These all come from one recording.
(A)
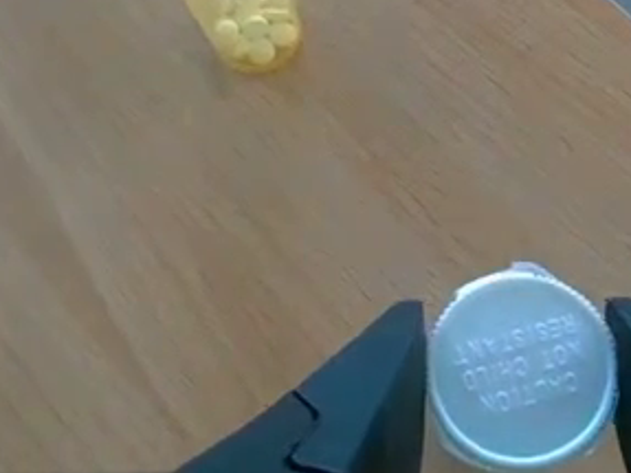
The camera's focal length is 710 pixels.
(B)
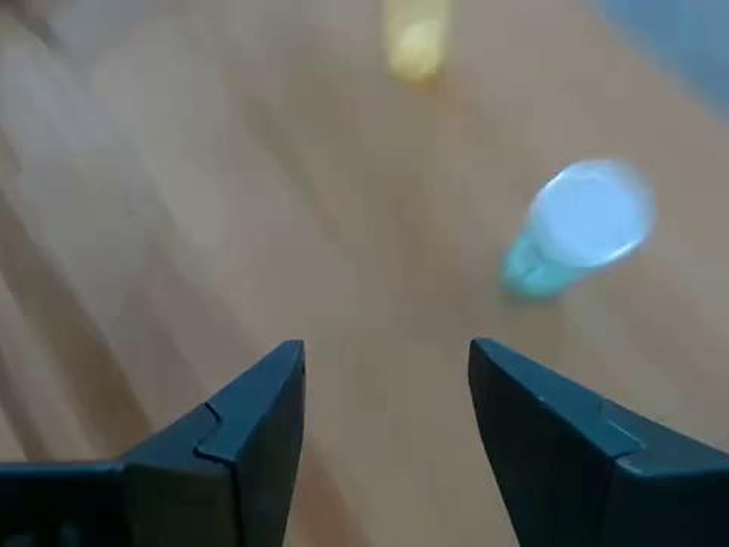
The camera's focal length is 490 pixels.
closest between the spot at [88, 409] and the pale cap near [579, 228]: The pale cap near [579, 228]
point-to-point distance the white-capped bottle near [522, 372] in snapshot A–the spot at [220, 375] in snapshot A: 8.8 cm
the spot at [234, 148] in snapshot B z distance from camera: 21.0 cm
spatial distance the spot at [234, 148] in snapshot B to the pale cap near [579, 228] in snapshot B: 14.4 cm
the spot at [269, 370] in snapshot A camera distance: 16.6 cm
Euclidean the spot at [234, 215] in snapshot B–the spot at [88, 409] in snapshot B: 22.9 cm
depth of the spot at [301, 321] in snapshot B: 19.0 cm
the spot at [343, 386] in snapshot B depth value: 18.3 cm
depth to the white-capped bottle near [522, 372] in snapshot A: 9.4 cm
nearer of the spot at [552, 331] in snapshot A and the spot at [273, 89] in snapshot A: The spot at [552, 331] in snapshot A
